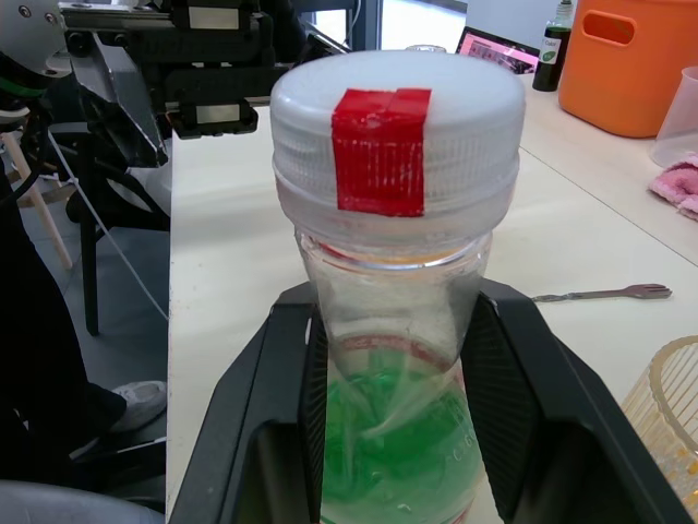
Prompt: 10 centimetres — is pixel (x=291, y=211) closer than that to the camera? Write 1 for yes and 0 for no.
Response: 1

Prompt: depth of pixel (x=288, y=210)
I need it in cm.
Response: 6 centimetres

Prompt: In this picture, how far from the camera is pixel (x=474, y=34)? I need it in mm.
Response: 1012 millimetres

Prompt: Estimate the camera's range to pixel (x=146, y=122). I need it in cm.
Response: 11 centimetres

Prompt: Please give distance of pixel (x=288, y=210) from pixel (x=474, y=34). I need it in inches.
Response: 44 inches

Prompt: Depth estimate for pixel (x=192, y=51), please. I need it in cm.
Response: 15 centimetres

